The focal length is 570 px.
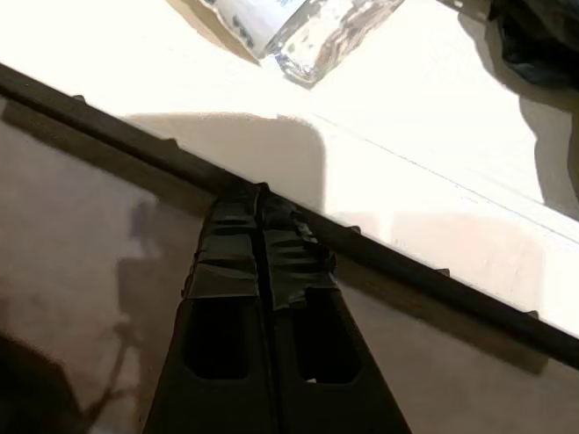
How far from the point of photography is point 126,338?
20.99 inches

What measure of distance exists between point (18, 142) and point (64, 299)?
0.514ft

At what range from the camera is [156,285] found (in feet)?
1.75

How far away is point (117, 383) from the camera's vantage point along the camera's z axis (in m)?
0.54

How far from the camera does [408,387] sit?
57.0 centimetres

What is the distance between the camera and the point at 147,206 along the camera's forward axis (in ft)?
1.72

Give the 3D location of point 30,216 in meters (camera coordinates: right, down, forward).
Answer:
(-0.249, -0.001, 0.513)

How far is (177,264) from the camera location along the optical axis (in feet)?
1.75

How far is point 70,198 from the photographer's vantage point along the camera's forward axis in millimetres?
516

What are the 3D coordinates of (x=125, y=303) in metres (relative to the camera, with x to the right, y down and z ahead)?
(-0.160, 0.084, 0.530)

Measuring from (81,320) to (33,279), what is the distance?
0.200 feet

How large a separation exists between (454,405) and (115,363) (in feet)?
1.09

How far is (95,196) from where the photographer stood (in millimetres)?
518

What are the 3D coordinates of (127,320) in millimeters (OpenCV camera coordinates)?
(-158, 100, 532)

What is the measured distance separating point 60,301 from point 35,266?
42mm

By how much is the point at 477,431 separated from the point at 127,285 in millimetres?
370

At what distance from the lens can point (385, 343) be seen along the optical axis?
22.10 inches
